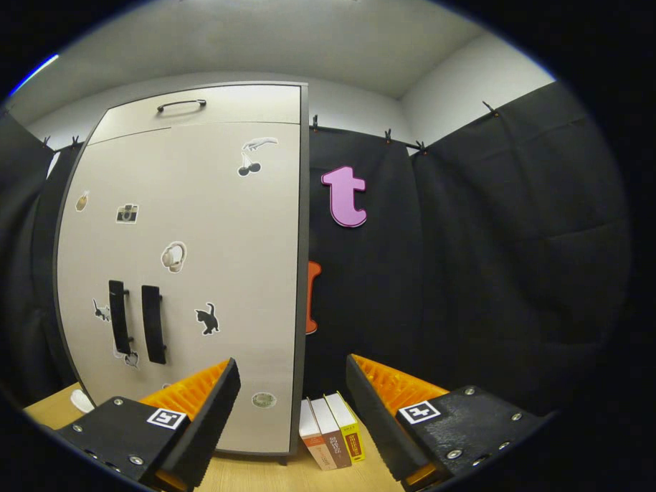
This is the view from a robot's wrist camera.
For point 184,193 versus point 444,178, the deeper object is point 444,178.
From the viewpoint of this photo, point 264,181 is three hundred fifty-one millimetres away.
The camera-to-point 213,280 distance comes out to three hundred four millimetres.
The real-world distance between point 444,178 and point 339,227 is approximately five hundred eighty-five millimetres.
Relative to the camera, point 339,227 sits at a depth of eight hundred thirty-eight millimetres.
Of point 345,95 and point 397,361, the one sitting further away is point 345,95.
